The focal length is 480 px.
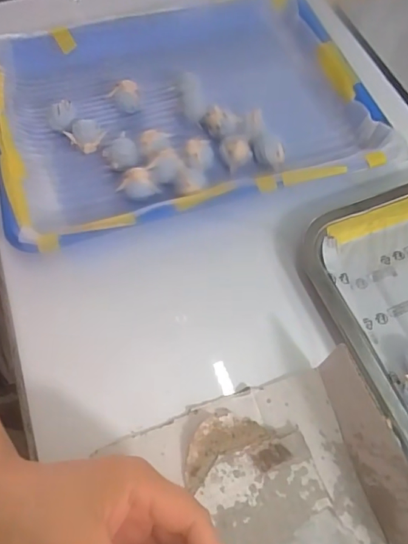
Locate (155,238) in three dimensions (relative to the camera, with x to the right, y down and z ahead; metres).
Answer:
(-0.040, -0.028, 0.404)

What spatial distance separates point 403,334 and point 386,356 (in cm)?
2.2

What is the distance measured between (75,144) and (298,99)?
0.708ft

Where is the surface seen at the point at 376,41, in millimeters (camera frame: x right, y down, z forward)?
(189, -253, 522)

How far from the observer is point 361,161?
0.41 meters

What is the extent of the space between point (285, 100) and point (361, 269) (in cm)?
19.2

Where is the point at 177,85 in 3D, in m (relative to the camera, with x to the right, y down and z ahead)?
(-0.025, -0.175, 0.451)

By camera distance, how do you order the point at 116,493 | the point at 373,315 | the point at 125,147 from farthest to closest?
the point at 125,147, the point at 373,315, the point at 116,493

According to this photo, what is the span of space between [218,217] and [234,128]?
79 mm

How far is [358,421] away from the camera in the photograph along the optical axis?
0.976 feet

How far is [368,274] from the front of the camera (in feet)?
1.24

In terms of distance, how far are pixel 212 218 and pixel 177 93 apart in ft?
0.42

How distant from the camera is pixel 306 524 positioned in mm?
291

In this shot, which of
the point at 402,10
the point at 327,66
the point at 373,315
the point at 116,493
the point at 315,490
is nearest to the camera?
the point at 116,493

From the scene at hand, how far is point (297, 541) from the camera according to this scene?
0.940ft

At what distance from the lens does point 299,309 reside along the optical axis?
1.217 ft

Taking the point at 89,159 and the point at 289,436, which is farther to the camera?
the point at 89,159

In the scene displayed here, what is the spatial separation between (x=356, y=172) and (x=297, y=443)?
23.3cm

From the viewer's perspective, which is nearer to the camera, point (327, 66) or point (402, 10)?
point (327, 66)

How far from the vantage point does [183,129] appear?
1.433 ft

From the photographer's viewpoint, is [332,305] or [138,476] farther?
[332,305]

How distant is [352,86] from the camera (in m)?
0.45

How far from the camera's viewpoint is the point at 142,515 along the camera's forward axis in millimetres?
240
